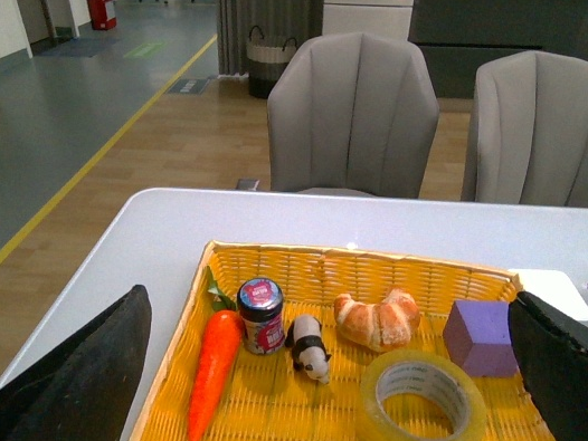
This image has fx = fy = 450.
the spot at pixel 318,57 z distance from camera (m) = 1.030
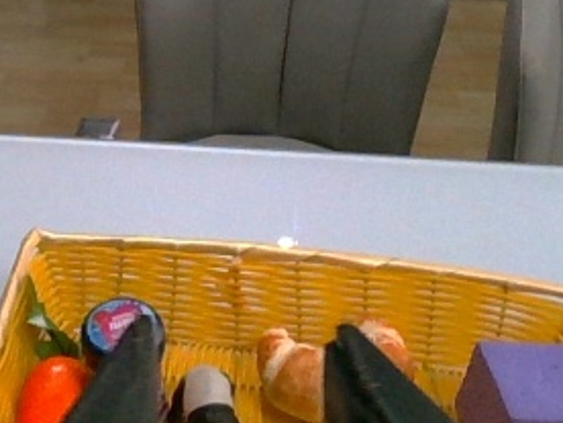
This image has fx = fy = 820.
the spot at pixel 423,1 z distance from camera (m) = 1.023
